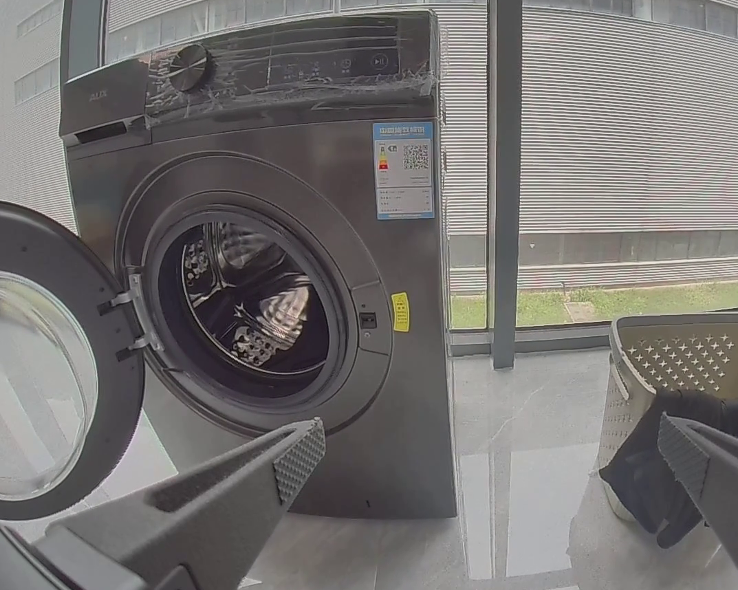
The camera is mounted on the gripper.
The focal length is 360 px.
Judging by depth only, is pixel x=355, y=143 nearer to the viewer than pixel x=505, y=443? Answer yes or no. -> Yes
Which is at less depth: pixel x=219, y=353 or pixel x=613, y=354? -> Pixel x=613, y=354
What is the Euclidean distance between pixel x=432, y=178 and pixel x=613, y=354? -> 45.7cm
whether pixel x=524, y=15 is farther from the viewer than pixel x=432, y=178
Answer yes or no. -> Yes
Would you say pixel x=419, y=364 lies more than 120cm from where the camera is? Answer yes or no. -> No
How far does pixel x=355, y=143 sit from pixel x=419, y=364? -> 29.5cm
